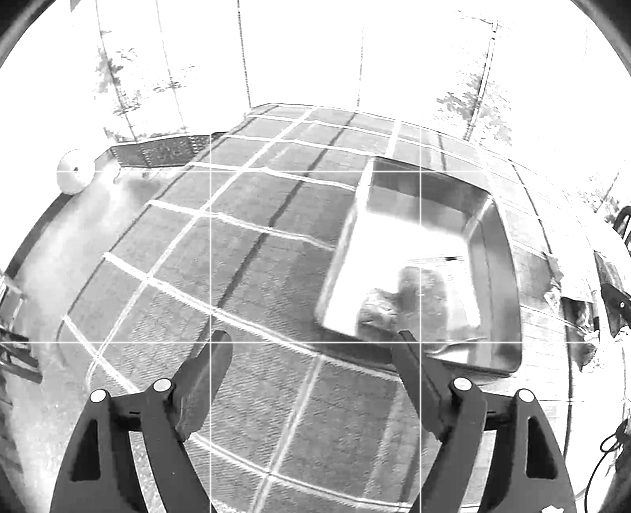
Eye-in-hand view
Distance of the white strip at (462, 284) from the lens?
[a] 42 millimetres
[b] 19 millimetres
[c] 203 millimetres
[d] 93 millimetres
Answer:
[c] 203 millimetres
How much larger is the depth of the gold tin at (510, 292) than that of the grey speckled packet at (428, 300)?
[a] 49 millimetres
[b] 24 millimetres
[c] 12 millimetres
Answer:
[b] 24 millimetres
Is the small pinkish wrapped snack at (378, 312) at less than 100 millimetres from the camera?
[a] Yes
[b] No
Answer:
[b] No
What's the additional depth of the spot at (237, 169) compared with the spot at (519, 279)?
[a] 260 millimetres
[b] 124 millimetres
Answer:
[b] 124 millimetres
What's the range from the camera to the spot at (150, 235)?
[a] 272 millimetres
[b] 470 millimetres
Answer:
[a] 272 millimetres
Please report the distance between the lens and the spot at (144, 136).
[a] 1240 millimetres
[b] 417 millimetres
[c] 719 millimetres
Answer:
[a] 1240 millimetres
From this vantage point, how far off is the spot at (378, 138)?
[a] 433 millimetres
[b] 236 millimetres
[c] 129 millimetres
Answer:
[a] 433 millimetres
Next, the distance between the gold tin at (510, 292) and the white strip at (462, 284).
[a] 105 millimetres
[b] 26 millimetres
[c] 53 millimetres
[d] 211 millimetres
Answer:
[c] 53 millimetres
